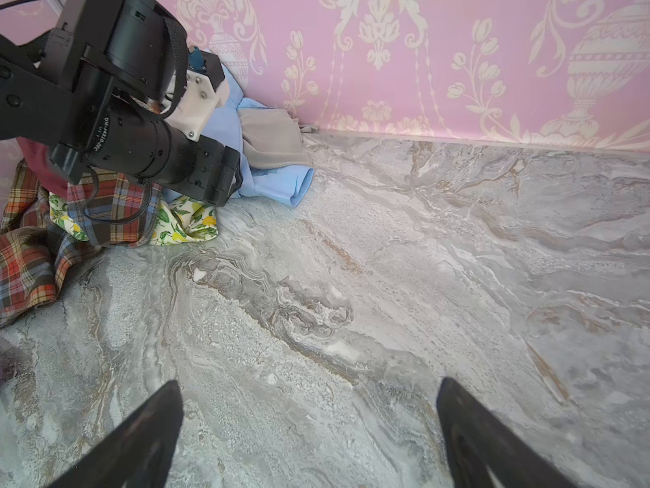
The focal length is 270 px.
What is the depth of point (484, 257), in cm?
32.4
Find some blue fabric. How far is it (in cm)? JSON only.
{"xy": [284, 184], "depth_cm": 43.1}
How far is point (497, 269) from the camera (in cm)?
31.3
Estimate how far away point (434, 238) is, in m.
0.35
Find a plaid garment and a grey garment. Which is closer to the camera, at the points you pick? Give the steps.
Plaid garment: pixel (24, 261), depth ≈ 40.4 cm
Grey garment: pixel (274, 149), depth ≈ 47.9 cm
Compare the depths: 40.4 < 47.9
Closer: plaid garment
